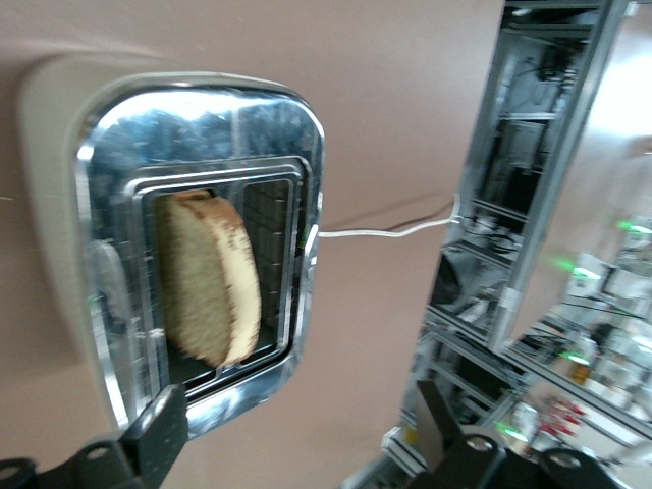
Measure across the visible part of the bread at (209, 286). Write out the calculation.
True span ≈ 10.9 cm
Opposite edges: (201, 191), (217, 366)
Apparent span = √((217 - 201)² + (366 - 191)²) = 176 px
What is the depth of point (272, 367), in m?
0.31
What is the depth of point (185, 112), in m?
0.19
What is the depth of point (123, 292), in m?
0.21
